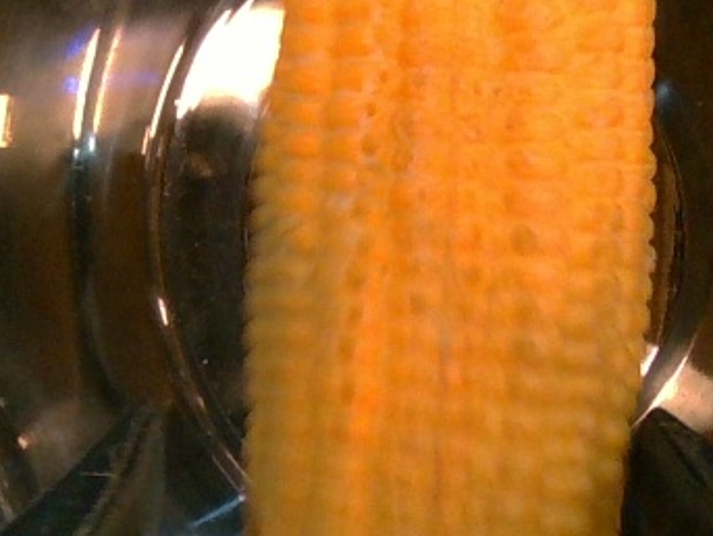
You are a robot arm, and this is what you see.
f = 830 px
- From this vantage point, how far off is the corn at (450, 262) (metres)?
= 0.084
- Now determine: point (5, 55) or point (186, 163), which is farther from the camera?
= point (186, 163)
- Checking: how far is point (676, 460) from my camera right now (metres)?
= 0.084
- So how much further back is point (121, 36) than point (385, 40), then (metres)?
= 0.148
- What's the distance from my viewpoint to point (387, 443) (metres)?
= 0.086
